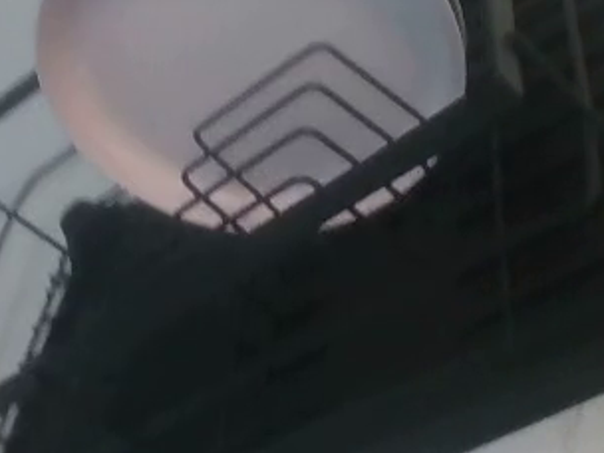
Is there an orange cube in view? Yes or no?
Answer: No.
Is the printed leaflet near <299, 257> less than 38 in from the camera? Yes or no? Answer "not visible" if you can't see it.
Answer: not visible
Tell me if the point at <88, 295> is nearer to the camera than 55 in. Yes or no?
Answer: Yes.
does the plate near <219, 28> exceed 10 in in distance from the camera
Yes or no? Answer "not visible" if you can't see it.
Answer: Yes.
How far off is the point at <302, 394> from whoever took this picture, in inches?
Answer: 20.0 in.
